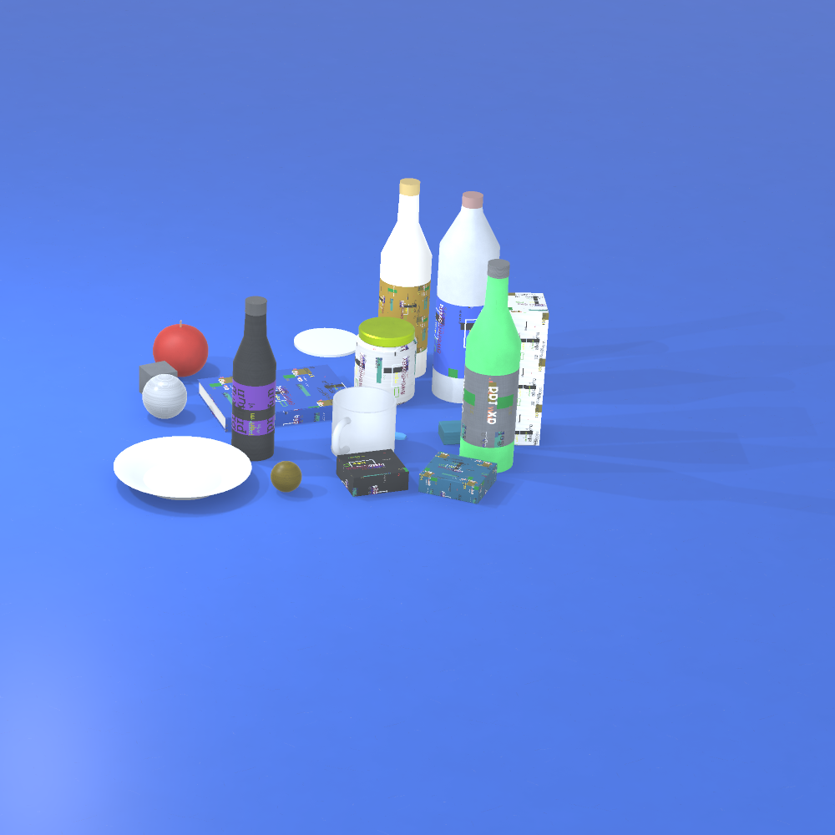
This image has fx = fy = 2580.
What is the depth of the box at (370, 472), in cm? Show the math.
Physical size: about 9.2 cm
Endpoints: (339, 476), (405, 468)
Size in the image = sqrt((405 - 339)^2 + (476 - 468)^2) = 66 px
Distance from the camera = focal length * physical size / size in the image = 2580 * 9.2 / 66 = 359.6 cm
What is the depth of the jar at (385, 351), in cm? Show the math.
Physical size: about 11.0 cm
Endpoints: (383, 389), (387, 317)
Size in the image = sqrt((387 - 383)^2 + (389 - 317)^2) = 72 px
Distance from the camera = focal length * physical size / size in the image = 2580 * 11.0 / 72 = 394.2 cm
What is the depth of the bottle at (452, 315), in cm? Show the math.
Physical size: about 31.2 cm
Endpoints: (433, 392), (483, 195)
Size in the image = sqrt((483 - 433)^2 + (392 - 195)^2) = 203 px
Distance from the camera = focal length * physical size / size in the image = 2580 * 31.2 / 203 = 396.5 cm
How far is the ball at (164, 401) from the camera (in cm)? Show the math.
Physical size: about 6.3 cm
Endpoints: (164, 374), (164, 418)
Size in the image = 418 - 374 = 44 px
Distance from the camera = focal length * physical size / size in the image = 2580 * 6.3 / 44 = 369.4 cm
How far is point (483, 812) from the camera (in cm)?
284.8
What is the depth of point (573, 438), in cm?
372.1
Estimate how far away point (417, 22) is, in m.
5.564
